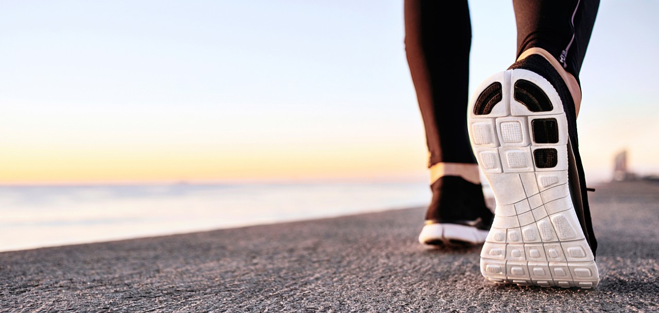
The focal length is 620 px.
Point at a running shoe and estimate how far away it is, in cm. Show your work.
Location: (533, 179)
Edges: (517, 62), (549, 286)
Apparent span = √((549 − 517)² + (286 − 62)²) = 226 px
Actual span ≈ 25.0 cm
Depth = focal length × actual span / apparent span = 620 × 25.0 / 226 = 68.6 cm
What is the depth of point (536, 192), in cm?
69.1
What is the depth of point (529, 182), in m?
0.69
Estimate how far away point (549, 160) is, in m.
0.68
